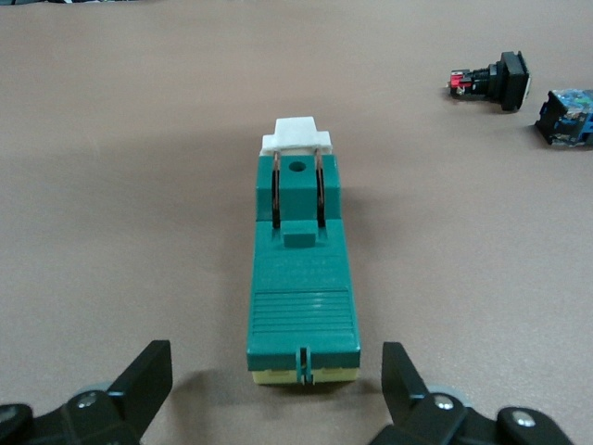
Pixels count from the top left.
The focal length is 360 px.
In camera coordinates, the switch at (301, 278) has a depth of 0.154 m.
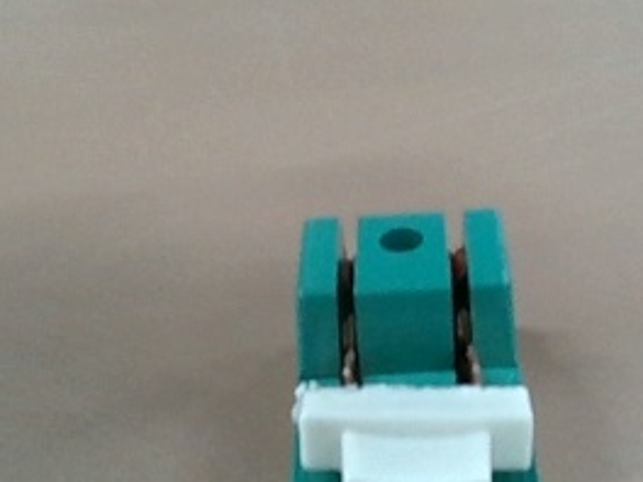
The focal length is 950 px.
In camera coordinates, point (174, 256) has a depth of 0.284 m.
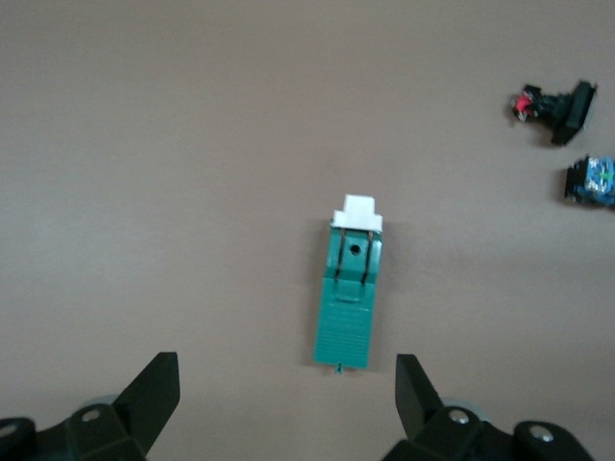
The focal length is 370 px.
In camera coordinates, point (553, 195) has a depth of 0.352 m.
